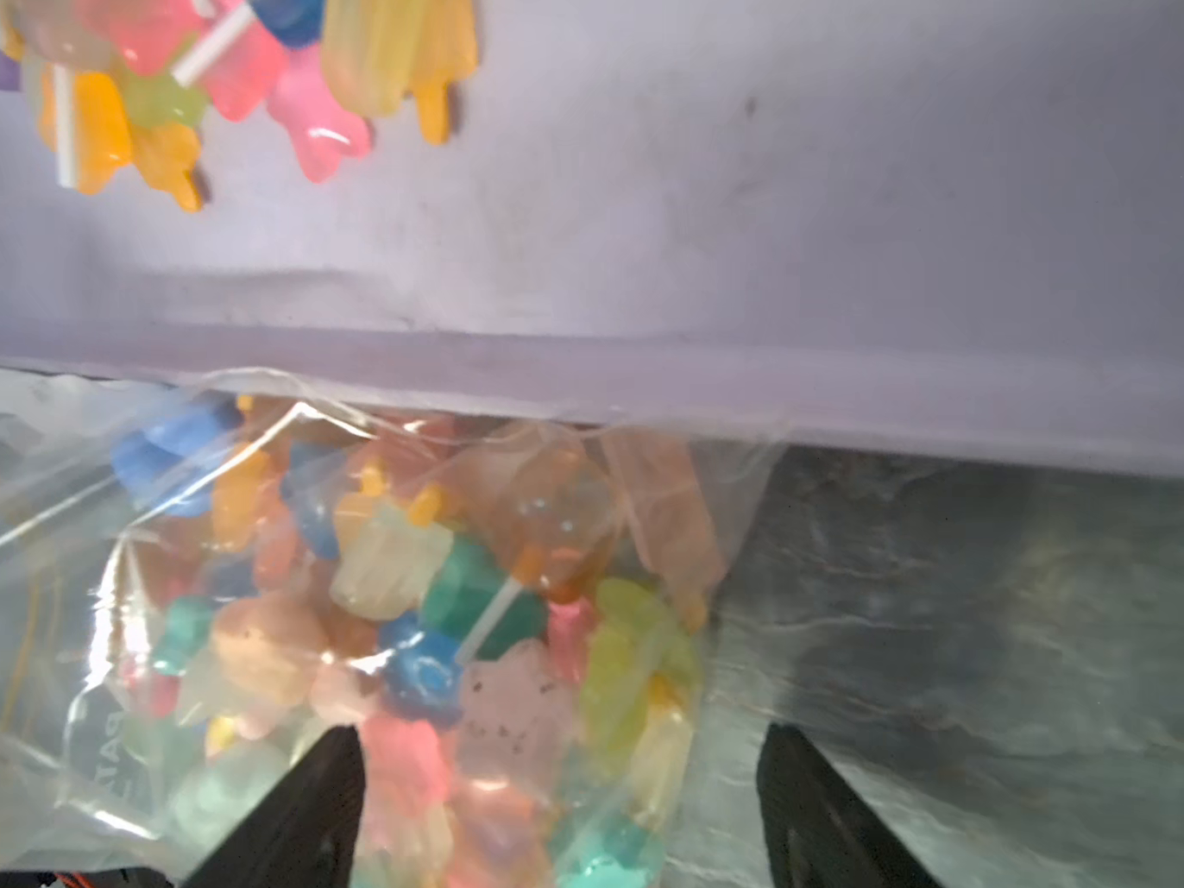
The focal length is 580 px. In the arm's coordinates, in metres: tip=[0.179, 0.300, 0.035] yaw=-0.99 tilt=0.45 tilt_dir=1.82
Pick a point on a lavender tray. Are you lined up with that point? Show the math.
Lavender tray: pixel (708, 245)
Where the gripper would land: (570, 743)
Offset right in the image ≈ 0.013 m
Offset up in the image ≈ 0.076 m
Image right, in the arm's axes = (cos(yaw), sin(yaw)) = (cos(-0.99), sin(-0.99)) = (0.549, -0.836)
Image up, in the arm's axes = (-sin(yaw), cos(yaw)) = (0.836, 0.549)
Move = offset right × image right + offset up × image up = 0.013 × (0.549, -0.836) + 0.076 × (0.836, 0.549) = (0.071, 0.031) m
Goal = tip + move = (0.179, 0.300) + (0.071, 0.031) = (0.250, 0.331) m
Length of the move = √(0.071² + 0.031²) = 0.077 m
Lined up (within 0.02 m)? 0.077 ≥ 0.02, so no
